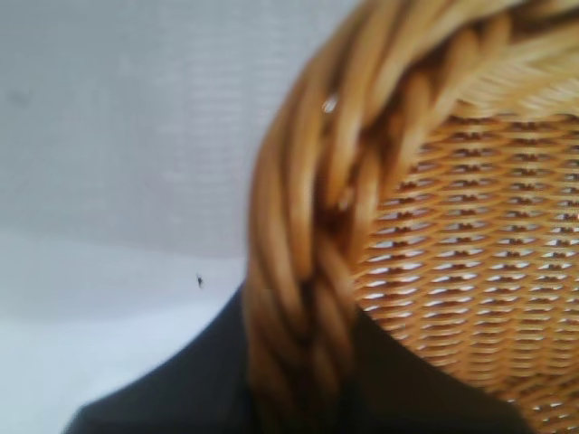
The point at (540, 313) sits nineteen centimetres from the camera.
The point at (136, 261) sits twenty-two centimetres from the camera.
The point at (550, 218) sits seventeen centimetres from the camera.
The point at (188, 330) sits twenty-four centimetres from the camera.
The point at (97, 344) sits twenty-three centimetres from the camera.
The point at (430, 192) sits sixteen centimetres from the camera.
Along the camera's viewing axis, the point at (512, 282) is eighteen centimetres out.
